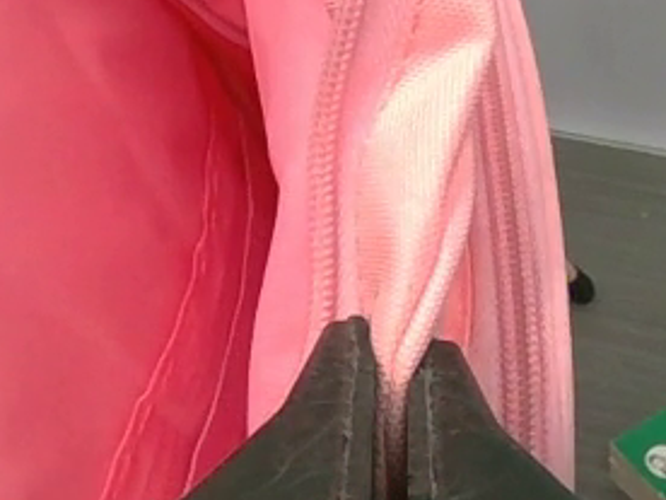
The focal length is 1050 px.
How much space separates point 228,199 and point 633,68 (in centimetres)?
57.2

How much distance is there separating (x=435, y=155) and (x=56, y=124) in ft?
0.537

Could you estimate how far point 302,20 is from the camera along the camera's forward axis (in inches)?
6.26

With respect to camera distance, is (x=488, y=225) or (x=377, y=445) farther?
(x=488, y=225)

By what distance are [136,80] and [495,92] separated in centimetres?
17.2

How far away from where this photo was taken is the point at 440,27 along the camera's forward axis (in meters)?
0.147

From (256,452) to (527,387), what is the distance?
0.063 meters

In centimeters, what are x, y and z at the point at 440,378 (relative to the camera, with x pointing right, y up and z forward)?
(1.3, -1.5, 12.0)

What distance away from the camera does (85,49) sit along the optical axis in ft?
0.939

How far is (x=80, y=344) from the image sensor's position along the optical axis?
28.3cm

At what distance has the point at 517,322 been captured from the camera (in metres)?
0.153

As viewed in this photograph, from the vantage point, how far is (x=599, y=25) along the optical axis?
0.808 meters

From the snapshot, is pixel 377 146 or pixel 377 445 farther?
pixel 377 146

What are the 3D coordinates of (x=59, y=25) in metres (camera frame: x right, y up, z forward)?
(-0.071, 0.059, 0.279)

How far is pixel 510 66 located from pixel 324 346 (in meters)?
0.054

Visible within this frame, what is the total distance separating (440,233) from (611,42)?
0.725m

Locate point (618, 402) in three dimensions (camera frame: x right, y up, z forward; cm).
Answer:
(18.4, -9.7, 65.7)

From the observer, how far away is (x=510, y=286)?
153 millimetres

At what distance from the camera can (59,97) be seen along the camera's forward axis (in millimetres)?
279

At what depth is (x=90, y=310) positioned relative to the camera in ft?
0.936
